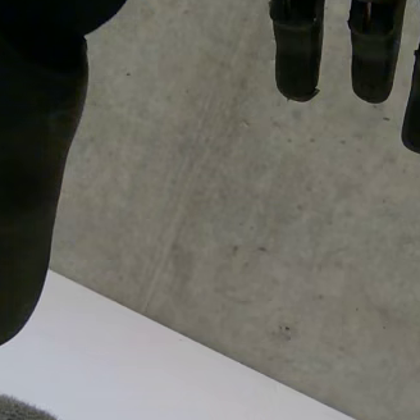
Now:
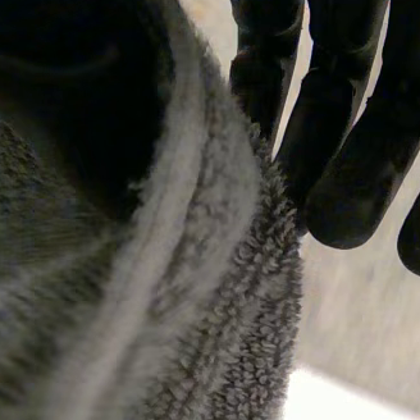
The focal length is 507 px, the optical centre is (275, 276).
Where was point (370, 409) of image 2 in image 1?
[230, 364]
